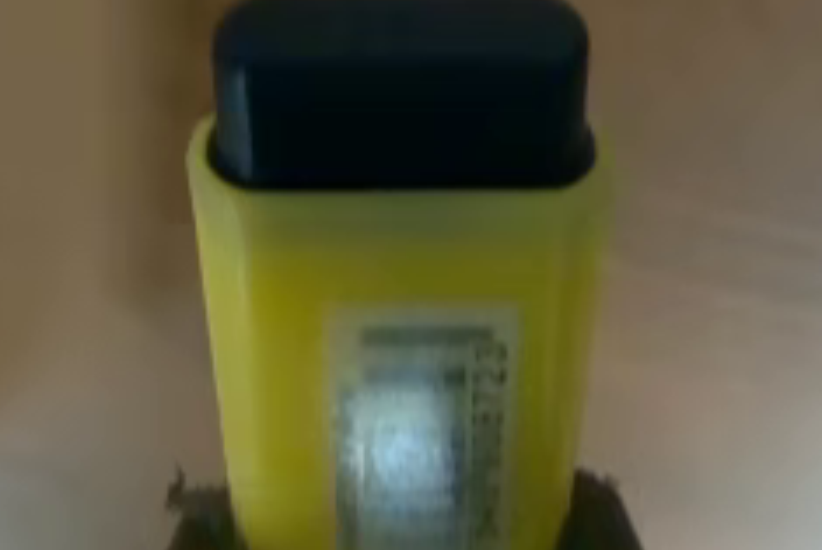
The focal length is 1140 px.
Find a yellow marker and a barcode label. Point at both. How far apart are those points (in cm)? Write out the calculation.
Yellow marker: at (400, 190), depth ≈ 7.0 cm
Barcode label: at (424, 359), depth ≈ 7.3 cm
Offset across the image ≈ 1.1 cm
Depth offset = 7.3 − 7.0 = 0.3 cm
Distance = √(offset across the image² + depth offset²) = √(1.1² + 0.3²) = 1.1 cm
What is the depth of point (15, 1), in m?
0.252
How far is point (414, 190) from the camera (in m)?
0.070
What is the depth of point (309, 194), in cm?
7.0
